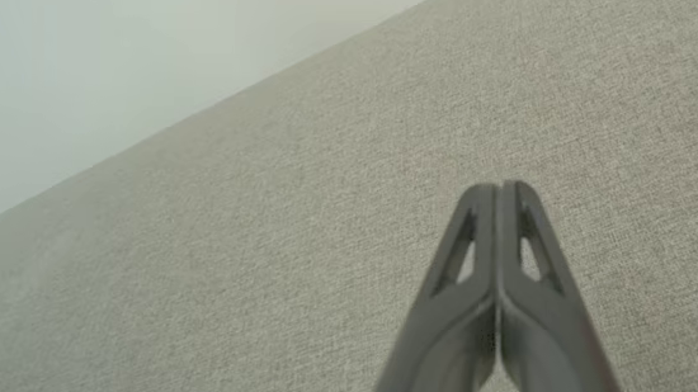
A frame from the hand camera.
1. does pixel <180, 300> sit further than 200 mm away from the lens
yes
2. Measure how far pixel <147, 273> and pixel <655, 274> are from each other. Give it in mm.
Around 270 mm.
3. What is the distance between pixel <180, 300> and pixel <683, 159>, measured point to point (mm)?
approx 240 mm
